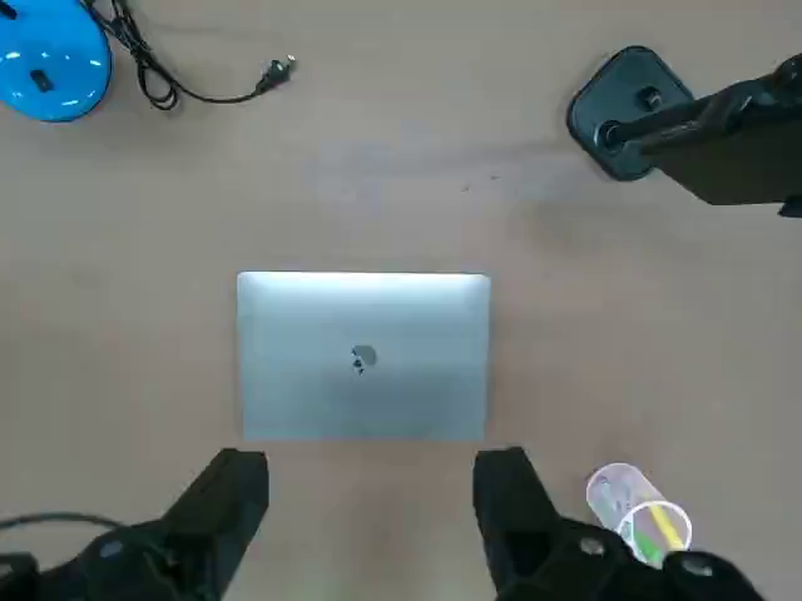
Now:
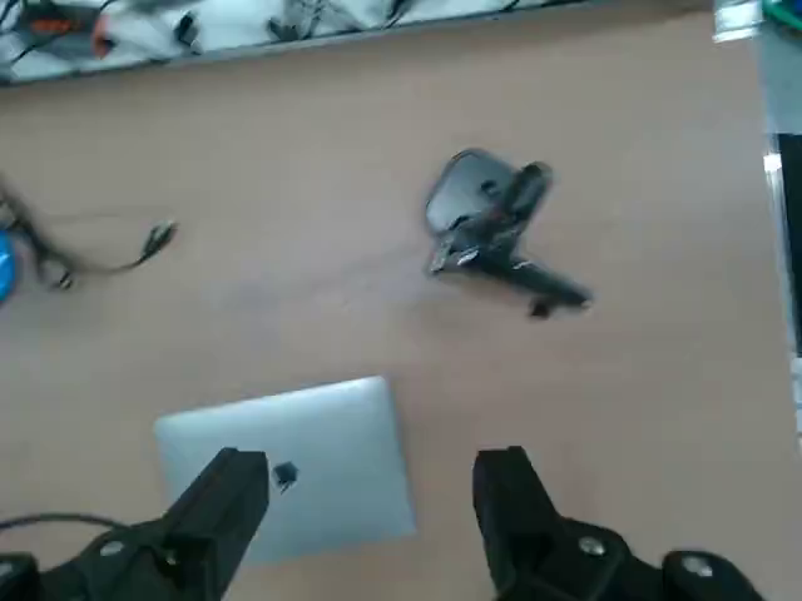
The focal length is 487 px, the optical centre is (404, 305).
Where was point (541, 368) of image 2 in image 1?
[646, 303]
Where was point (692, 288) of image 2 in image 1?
out of view
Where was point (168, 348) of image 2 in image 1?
[264, 200]
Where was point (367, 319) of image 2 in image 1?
[482, 213]
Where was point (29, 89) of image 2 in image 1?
out of view
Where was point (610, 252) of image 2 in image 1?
hidden
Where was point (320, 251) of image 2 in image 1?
[448, 127]
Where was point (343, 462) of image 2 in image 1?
[426, 356]
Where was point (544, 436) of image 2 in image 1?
[630, 372]
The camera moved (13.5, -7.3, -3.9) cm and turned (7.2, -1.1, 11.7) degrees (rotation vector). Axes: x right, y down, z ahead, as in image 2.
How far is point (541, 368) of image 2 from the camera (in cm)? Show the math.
Match in image 1: (646, 303)
Lens distortion: small
Without the rotation = (646, 303) rotated by (-7.2, 1.1, -11.7) degrees = (659, 314)
Parallax in x = 659 − 541 = 118 px
Pixels from centre = 659 − 404 = 255 px
Depth = (focal length × move right − pixels from centre × move ahead) / parallax = (487 × 13.5 − 255 × (-3.9)) / 118 = (6574.5 − (-994.5)) / 118 = 7569 / 118 = 64.1 cm
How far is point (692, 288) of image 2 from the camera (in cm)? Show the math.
Match in image 1: out of view, so can't triangulate
Depth by eye ≈ 63.8 cm
